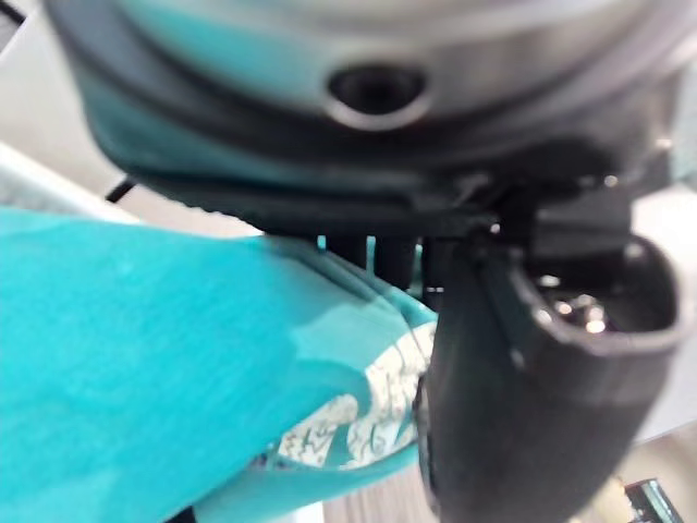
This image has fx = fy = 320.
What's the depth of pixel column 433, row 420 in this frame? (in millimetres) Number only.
70
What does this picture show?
A close, blurry view from a gripper shows black and metallic gripper parts up against a bright teal piece of fabric with a white patterned area, over a pale surface.
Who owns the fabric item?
Can't tell from the photo.
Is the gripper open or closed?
It looks closed on the fabric, though the fingertips are hard to make out.
